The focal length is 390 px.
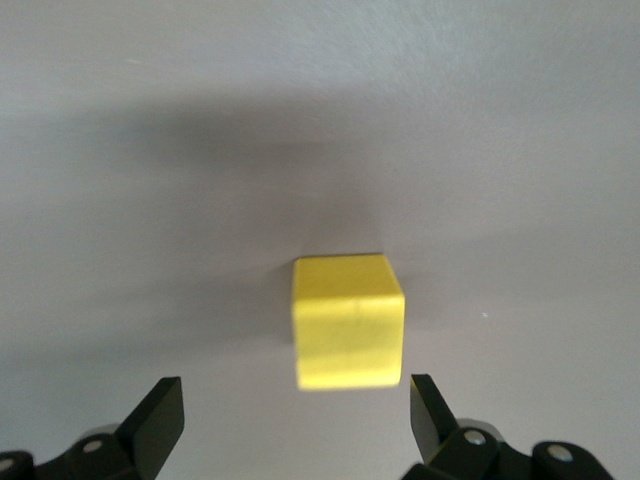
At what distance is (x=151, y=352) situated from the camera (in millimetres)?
247

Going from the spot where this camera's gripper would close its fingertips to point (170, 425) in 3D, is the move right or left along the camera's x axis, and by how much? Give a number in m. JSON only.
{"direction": "left", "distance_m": 0.044}

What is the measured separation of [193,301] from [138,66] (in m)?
0.130

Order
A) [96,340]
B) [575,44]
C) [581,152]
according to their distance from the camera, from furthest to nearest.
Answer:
1. [96,340]
2. [581,152]
3. [575,44]

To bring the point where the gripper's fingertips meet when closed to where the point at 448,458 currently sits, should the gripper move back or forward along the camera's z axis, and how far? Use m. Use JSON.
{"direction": "back", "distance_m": 0.069}

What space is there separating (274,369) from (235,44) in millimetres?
192

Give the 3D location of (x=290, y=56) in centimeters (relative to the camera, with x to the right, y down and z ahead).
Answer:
(-1.5, -8.9, 18.5)

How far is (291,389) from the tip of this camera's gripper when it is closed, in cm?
10.6

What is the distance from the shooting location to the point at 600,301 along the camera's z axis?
0.796 ft

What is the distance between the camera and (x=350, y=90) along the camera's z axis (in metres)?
0.191

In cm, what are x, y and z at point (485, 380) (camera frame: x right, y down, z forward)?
(11.2, 9.5, 26.4)

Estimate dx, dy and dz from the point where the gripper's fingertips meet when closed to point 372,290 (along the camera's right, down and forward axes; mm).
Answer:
(35, -36, 23)

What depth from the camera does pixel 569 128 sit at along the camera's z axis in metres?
0.202

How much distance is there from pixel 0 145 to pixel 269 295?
0.160m

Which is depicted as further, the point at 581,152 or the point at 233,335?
the point at 233,335

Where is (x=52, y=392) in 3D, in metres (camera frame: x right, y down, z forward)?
(-0.181, 0.101, 0.256)

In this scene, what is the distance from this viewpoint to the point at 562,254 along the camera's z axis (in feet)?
0.752

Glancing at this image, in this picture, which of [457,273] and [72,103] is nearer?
[72,103]

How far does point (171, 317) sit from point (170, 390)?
0.107m

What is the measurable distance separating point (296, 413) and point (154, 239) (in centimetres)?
15.2

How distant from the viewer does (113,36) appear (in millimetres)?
179

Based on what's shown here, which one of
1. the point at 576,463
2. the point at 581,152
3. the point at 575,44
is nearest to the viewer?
the point at 576,463

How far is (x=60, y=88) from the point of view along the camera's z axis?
187 millimetres

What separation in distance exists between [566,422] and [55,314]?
0.356 m

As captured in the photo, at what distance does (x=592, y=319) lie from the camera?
24.7 centimetres

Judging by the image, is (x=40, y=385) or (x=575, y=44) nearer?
(x=575, y=44)

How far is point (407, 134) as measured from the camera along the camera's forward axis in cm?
20.0
